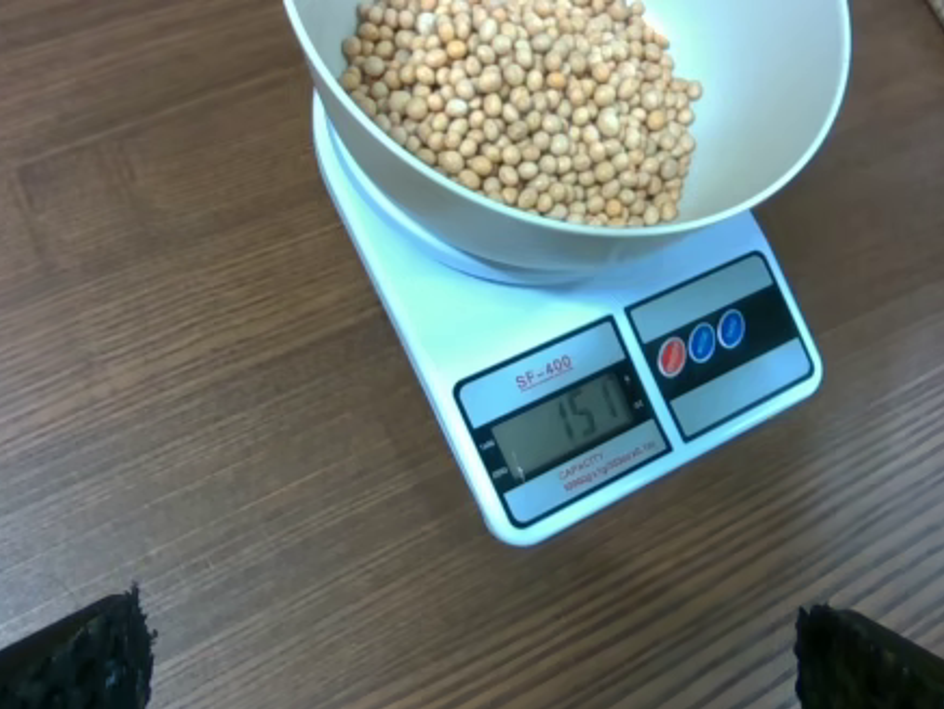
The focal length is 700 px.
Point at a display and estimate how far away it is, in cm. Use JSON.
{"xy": [580, 418], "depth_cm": 25.1}
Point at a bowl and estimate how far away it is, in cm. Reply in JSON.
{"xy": [761, 50], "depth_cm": 23.6}
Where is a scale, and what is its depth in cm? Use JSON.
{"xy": [592, 377], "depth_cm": 25.4}
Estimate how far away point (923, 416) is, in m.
0.30
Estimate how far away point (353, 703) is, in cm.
23.1
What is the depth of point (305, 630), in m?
0.23
